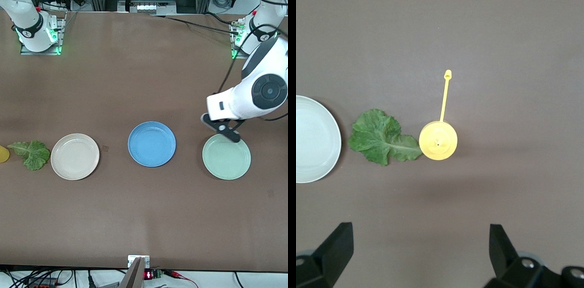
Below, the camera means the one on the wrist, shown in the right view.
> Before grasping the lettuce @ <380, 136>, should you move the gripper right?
no
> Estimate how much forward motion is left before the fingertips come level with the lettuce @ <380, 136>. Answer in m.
0.365 meters
